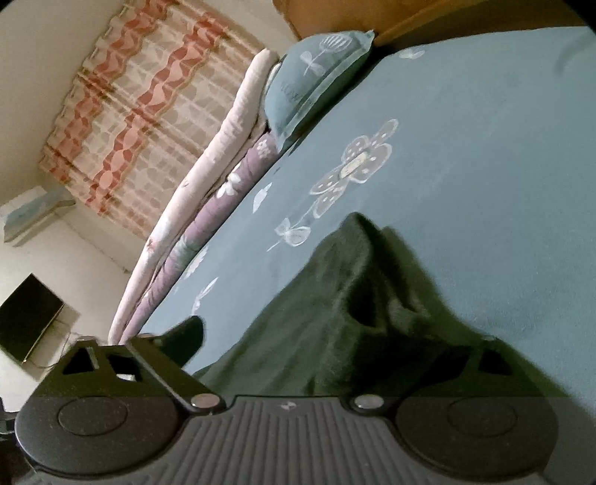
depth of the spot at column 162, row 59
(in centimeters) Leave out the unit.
188.2
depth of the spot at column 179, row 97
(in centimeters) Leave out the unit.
210.3
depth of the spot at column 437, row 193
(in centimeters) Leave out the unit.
18.3
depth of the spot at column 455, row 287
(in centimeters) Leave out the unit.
13.1
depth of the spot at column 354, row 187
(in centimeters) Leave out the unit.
30.3
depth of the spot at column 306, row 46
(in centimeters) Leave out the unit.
67.1
